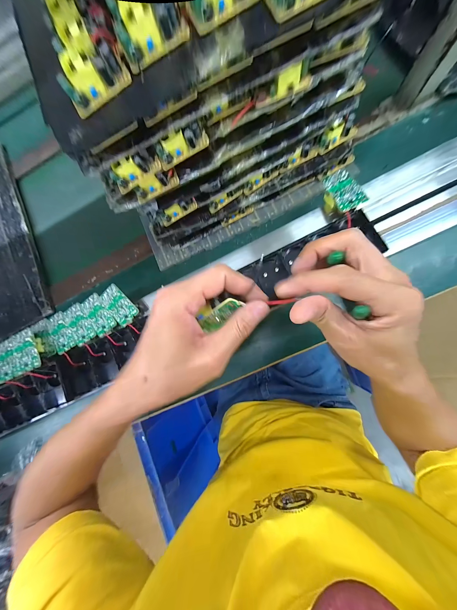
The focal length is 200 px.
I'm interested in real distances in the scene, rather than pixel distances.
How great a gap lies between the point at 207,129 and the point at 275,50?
95mm

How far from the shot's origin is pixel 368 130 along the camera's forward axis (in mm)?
363

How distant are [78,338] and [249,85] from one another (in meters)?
0.405

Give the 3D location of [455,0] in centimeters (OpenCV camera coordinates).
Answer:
(27.8, -37.3, 25.0)

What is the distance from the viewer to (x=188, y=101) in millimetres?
218

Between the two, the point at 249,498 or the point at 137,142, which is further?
the point at 249,498

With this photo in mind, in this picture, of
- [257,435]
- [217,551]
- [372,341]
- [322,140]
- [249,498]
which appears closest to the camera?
[372,341]

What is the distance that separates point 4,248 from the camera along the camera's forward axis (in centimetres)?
47.4

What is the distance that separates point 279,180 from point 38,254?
54.4 centimetres

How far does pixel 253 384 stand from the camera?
1.606 ft

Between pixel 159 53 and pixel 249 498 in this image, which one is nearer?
pixel 159 53

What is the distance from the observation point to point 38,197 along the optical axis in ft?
1.614

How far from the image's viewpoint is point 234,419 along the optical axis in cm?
46.5

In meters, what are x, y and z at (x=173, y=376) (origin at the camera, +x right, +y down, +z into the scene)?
(-0.041, 0.054, 0.153)

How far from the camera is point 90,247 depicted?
500 mm

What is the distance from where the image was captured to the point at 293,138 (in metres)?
0.286

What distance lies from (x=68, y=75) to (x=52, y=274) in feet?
1.313

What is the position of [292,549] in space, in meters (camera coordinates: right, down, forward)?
(0.059, 0.224, 0.186)

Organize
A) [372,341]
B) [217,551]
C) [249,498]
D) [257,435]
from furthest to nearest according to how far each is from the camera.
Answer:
1. [257,435]
2. [249,498]
3. [217,551]
4. [372,341]

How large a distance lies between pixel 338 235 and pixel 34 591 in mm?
395

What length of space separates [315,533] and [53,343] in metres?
0.427

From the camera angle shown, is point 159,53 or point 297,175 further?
point 297,175

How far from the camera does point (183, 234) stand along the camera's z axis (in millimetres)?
367
